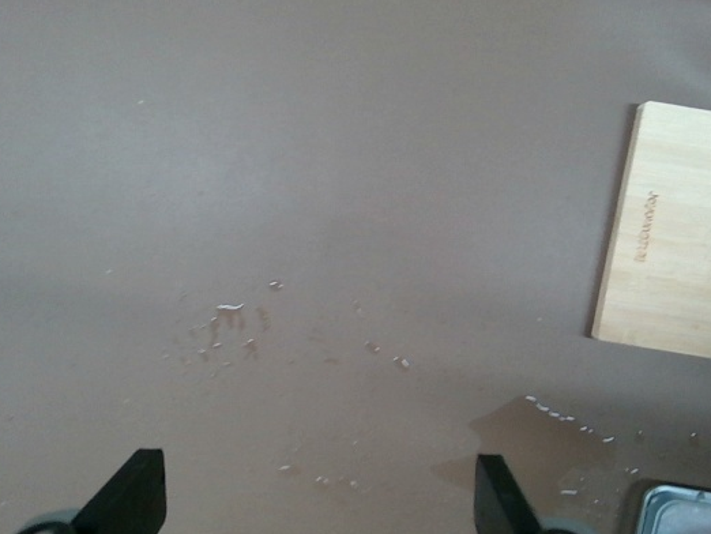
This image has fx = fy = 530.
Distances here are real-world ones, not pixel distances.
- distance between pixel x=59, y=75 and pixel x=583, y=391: 63.1 centimetres.
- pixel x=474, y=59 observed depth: 53.2 centimetres.
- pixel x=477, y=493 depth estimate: 14.4 centimetres.
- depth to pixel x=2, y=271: 54.9 centimetres.
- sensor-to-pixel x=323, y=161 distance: 53.8 centimetres.
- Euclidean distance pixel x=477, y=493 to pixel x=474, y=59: 48.0 centimetres.
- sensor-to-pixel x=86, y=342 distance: 55.3 centimetres.
